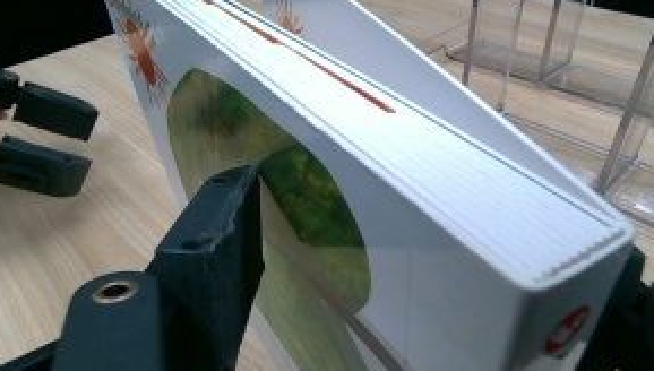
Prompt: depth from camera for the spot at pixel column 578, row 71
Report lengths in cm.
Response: 34.7 centimeters.

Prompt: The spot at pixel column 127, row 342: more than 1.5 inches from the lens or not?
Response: Yes.

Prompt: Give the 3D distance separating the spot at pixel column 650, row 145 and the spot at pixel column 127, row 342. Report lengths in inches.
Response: 11.8 inches.

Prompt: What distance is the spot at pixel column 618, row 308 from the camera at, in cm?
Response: 7.4 centimeters.

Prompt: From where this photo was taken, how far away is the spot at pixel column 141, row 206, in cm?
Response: 26.1 centimeters.

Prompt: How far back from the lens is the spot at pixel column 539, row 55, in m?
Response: 0.361 meters.

